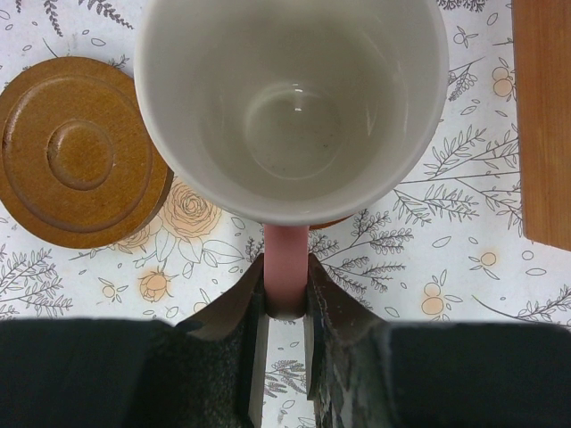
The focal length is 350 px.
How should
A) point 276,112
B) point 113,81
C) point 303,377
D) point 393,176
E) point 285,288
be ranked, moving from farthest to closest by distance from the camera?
point 303,377
point 113,81
point 276,112
point 285,288
point 393,176

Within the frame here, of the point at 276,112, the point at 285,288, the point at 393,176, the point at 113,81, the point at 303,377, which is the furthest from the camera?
the point at 303,377

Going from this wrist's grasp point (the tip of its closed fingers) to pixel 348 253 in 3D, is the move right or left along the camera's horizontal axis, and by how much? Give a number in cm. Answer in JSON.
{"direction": "right", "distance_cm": 3.6}

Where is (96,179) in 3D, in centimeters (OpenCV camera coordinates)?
(-11.3, -2.3, 20.4)

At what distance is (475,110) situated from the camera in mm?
195

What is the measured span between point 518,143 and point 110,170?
235 millimetres

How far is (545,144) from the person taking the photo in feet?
0.571

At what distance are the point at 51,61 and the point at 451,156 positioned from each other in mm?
233

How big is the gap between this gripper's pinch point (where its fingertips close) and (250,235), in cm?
6.4

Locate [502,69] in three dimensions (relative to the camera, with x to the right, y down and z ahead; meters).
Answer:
(0.119, -0.082, 0.192)

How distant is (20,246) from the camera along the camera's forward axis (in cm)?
21.8

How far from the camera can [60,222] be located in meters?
0.205

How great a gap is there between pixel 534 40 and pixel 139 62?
190 millimetres

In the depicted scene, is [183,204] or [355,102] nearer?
[355,102]

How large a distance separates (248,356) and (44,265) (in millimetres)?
214

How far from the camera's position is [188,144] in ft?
0.342

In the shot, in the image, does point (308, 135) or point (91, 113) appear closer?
point (308, 135)

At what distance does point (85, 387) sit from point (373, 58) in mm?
118

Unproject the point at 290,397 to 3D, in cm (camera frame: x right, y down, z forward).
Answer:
(0.1, 11.3, 21.9)

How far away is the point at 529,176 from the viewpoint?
0.623ft

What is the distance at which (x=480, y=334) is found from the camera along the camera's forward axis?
0.033 m

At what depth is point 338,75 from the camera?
13.6 cm

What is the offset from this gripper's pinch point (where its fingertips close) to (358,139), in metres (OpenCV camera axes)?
(0.028, -0.050, -0.011)

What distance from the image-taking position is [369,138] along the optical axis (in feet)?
0.419

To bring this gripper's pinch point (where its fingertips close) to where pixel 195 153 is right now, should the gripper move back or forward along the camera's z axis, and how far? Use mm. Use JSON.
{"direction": "back", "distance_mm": 44}

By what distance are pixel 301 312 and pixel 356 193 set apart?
0.165ft

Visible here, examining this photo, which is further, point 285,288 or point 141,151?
point 141,151
